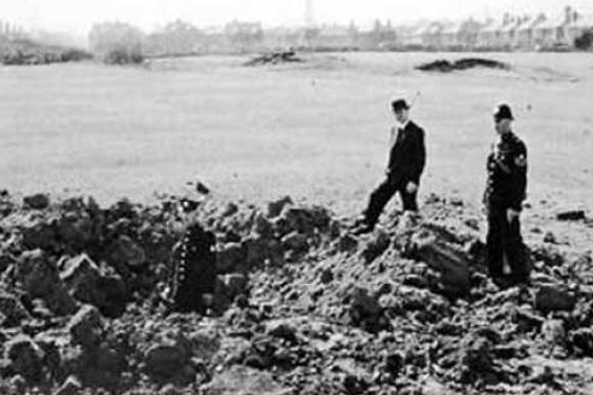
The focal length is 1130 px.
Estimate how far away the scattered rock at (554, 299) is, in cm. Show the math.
Opposite edges: (532, 299), (576, 297)
True size ≈ 38.5 cm
Apparent size = √((576 − 532)² + (299 − 297)²) = 44 px
Depth = focal length × true size ÷ apparent size = 1130 × 38.5 ÷ 44 = 988.8 cm
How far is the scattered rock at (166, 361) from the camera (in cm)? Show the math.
Opposite edges: (143, 361), (189, 361)
True size ≈ 34.1 cm
Apparent size = 189 − 143 = 46 px
Depth = focal length × true size ÷ apparent size = 1130 × 34.1 ÷ 46 = 837.7 cm
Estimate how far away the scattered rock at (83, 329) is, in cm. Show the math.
Opposite edges: (86, 305), (86, 347)
True size ≈ 32.1 cm
Apparent size = 347 − 305 = 42 px
Depth = focal length × true size ÷ apparent size = 1130 × 32.1 ÷ 42 = 863.6 cm
